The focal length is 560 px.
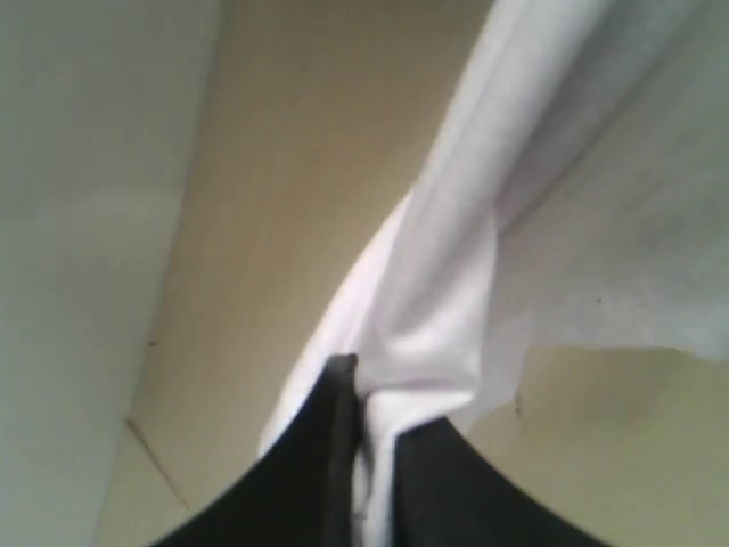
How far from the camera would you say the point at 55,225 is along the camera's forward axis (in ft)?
1.485

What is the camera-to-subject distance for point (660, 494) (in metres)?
0.278

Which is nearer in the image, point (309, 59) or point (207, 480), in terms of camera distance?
point (309, 59)

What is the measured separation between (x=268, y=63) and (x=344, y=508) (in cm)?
40.6

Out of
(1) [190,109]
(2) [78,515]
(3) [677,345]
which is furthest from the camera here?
(2) [78,515]

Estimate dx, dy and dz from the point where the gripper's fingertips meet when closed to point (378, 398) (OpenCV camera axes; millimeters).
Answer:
(1, -6, -21)

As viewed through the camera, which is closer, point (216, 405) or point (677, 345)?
point (677, 345)

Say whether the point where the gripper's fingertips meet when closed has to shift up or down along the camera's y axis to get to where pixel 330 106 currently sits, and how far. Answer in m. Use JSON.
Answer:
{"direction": "up", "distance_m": 0.131}

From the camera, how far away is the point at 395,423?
88 mm

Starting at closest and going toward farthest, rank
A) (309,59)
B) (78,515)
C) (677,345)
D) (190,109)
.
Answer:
1. (677,345)
2. (309,59)
3. (190,109)
4. (78,515)

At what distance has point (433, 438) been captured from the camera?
0.274ft

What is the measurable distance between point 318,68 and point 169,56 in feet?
0.424

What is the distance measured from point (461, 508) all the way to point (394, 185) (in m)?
0.305

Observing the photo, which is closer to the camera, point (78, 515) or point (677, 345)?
point (677, 345)

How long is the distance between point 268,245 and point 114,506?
43.7cm

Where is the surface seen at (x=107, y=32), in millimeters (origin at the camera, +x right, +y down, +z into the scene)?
(-178, -151, 397)

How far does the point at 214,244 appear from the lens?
49.9 cm

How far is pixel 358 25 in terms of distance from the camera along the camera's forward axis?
36.8 centimetres

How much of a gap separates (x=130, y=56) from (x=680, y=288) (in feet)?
1.276

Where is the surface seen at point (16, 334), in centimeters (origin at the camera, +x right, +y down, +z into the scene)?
(-29.6, 7.4, 48.5)

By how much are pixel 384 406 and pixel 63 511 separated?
0.719 m

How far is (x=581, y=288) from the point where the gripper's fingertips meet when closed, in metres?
0.197

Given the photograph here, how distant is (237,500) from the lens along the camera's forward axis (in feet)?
0.224

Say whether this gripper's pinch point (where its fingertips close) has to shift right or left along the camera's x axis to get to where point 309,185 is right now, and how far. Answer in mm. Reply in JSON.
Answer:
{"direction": "left", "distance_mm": 41}

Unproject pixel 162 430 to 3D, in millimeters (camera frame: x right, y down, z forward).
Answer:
(-208, 189, 588)

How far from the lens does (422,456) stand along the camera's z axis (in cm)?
7.8

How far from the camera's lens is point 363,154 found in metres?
0.377
